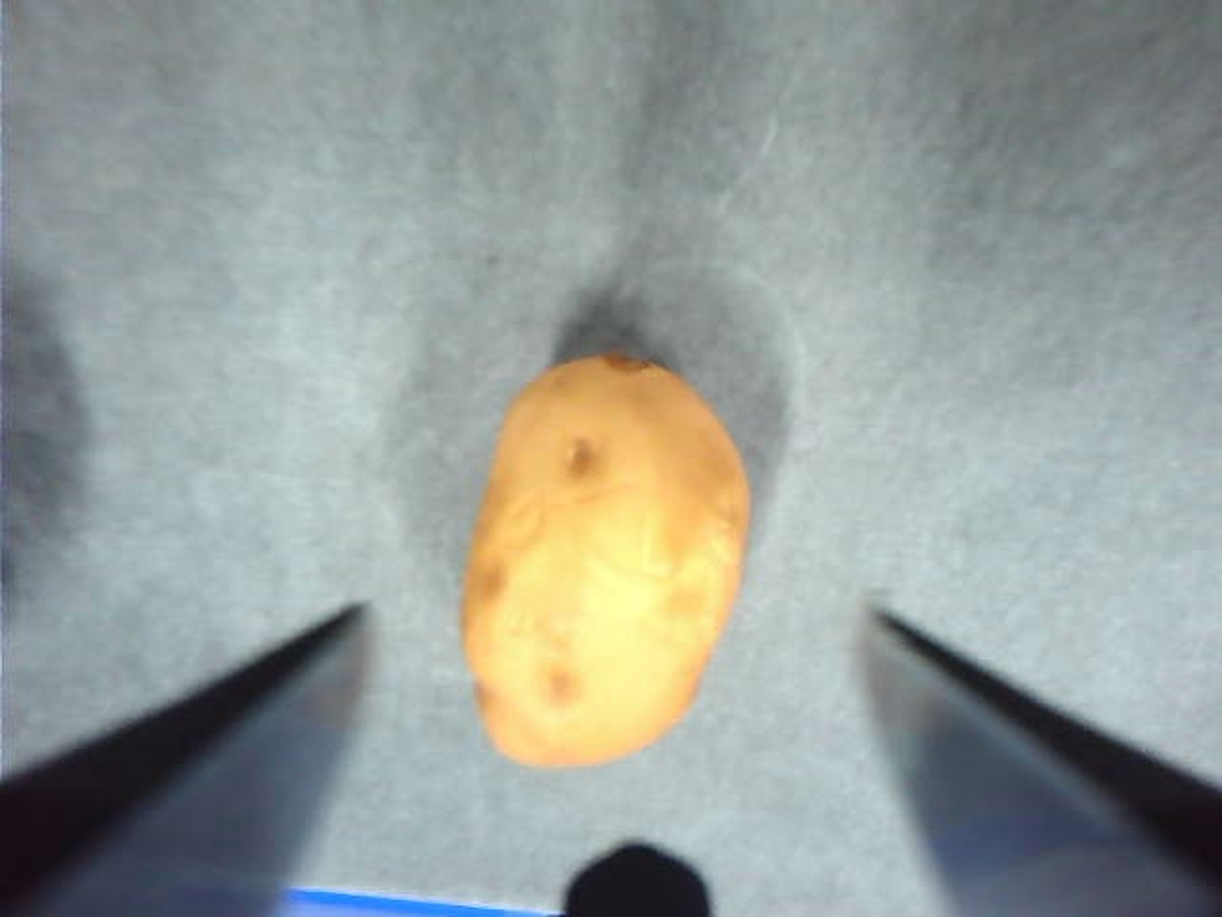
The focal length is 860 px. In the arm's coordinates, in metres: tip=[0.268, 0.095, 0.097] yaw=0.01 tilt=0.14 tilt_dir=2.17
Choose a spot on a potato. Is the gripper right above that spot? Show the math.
Potato: at (604, 568)
Going straight down, the gripper lands at: (638, 547)
Error right in the image: about -0.006 m
Error up in the image: about -0.003 m
Image right, in the arm's axes = (cos(yaw), sin(yaw)) = (cos(0.01), sin(0.01)) = (1.000, 0.010)
Image up, in the arm's axes = (-sin(yaw), cos(yaw)) = (-0.010, 1.000)
Move = error right * image right + error up * image up = -0.006 * (1.000, 0.010) + (-0.003) * (-0.010, 1.000) = (-0.006, -0.003) m
New position = tip + move = (0.268, 0.095) + (-0.006, -0.003) = (0.262, 0.092) m
Length of the move = sqrt((-0.006)^2 + (-0.003)^2) = 0.007 m
Lined up (within 0.02 m)? 0.007 < 0.02, so yes
